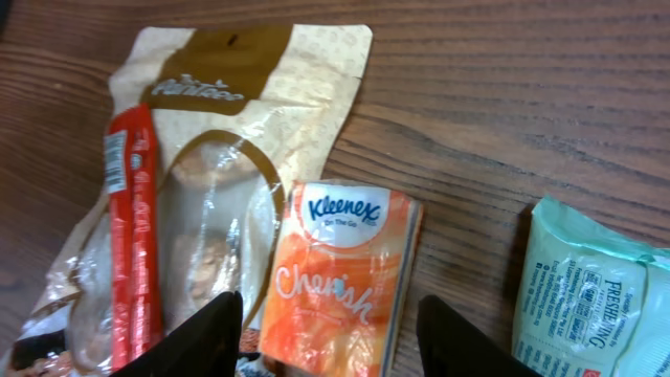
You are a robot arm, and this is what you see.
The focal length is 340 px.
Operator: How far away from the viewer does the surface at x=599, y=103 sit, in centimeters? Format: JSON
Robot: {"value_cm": 13.1}
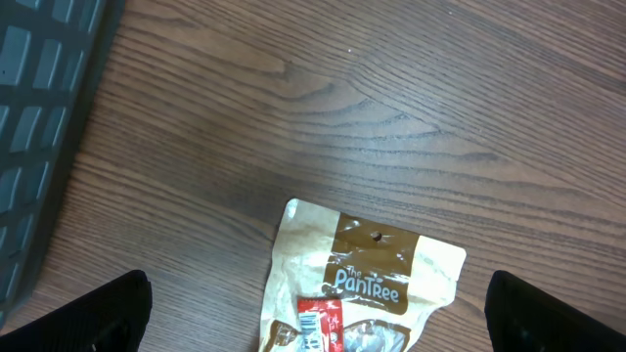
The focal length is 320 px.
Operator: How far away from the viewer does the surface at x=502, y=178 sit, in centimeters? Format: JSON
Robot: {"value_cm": 26.3}
